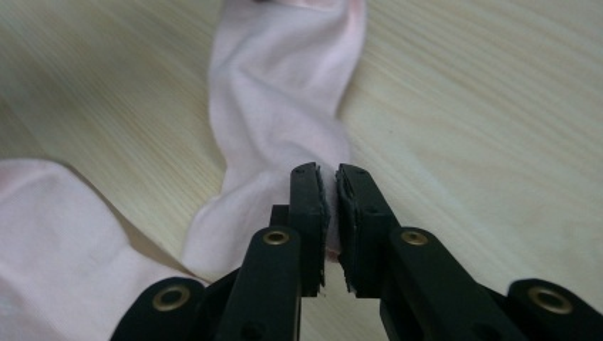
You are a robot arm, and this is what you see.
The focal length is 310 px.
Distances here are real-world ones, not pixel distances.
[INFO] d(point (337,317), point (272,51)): 5.3 inches
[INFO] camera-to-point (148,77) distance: 7.3 inches
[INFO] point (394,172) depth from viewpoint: 6.2 inches
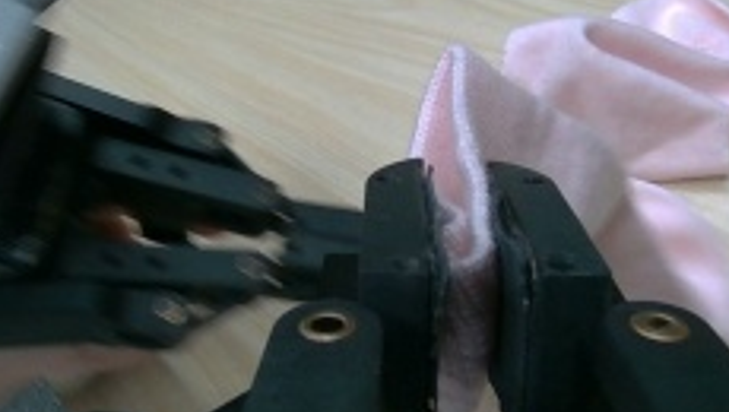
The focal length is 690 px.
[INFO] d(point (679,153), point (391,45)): 6.0 inches
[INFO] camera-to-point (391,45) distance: 12.9 inches
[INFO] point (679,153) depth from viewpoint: 8.7 inches
